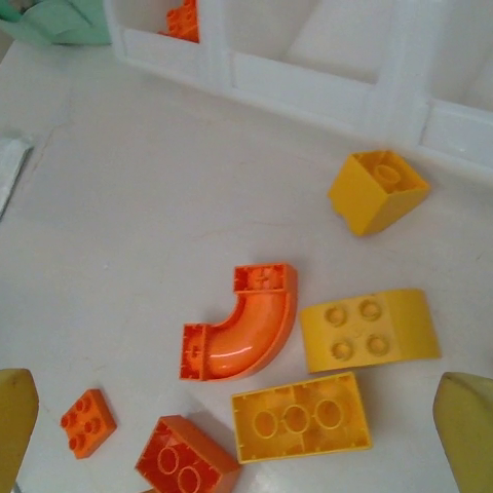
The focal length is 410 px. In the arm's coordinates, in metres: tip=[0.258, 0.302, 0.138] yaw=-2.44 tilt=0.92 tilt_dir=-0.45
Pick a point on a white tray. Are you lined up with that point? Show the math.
White tray: pixel (315, 87)
Where the gripper would land if it went straight down: (347, 392)
Error right in the picture ≈ 0.004 m
Error up in the picture ≈ 0.149 m
Picture right, in the arm's axes = (cos(yaw), sin(yaw)) = (cos(-2.44), sin(-2.44)) = (-0.764, -0.645)
Picture up, in the arm's axes = (-sin(yaw), cos(yaw)) = (0.645, -0.764)
Move = error right × picture right + error up × picture up = 0.004 × (-0.764, -0.645) + 0.149 × (0.645, -0.764) = (0.093, -0.116) m
Goal = tip + move = (0.258, 0.302) + (0.093, -0.116) = (0.351, 0.186) m
Distance to move = √(0.093² + (-0.116)²) = 0.149 m
Lined up (within 0.02 m)? 0.149 ≥ 0.02, so no
